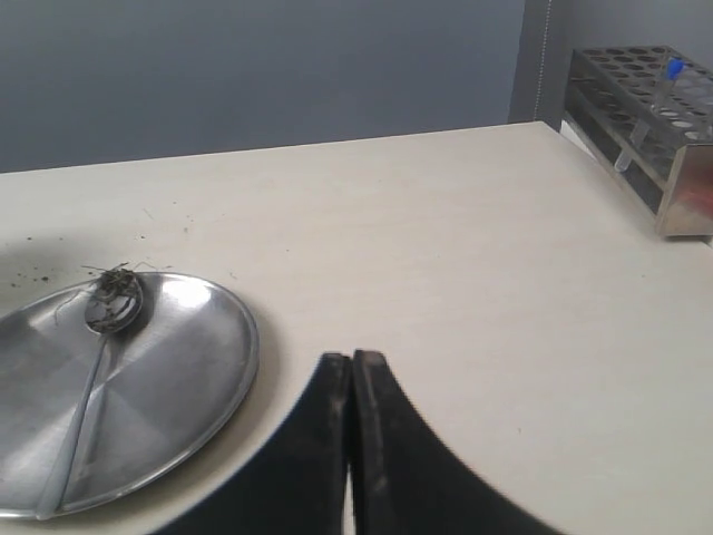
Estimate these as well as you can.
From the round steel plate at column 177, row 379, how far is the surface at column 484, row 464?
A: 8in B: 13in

A: 8in

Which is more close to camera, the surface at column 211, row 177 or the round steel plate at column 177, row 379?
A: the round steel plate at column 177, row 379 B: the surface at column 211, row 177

A: the round steel plate at column 177, row 379

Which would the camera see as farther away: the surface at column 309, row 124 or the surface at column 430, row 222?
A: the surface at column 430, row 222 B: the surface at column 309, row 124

B: the surface at column 309, row 124

